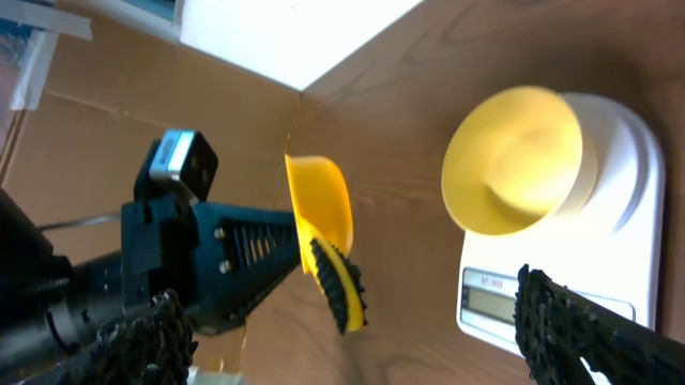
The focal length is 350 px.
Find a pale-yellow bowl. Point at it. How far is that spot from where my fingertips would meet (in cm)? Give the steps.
Where the fingertips would meet: at (338, 318), depth ≈ 9.5 cm
Pale-yellow bowl: at (519, 167), depth ≈ 29.8 cm
Ahead = object depth - fingertip depth = 29.8 - 9.5 = 20.3 cm
Right of the fingertips ≈ 15.6 cm
Down from the fingertips ≈ -5.5 cm
Straight-line distance = √(ahead² + right² + down²) = √(20.3² + 15.6² + (-5.5)²) = 26.2 cm
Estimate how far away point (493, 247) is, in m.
0.318
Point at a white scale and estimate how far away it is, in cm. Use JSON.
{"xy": [593, 247], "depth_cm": 24.7}
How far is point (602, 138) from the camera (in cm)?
24.6
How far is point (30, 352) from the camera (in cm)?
18.3
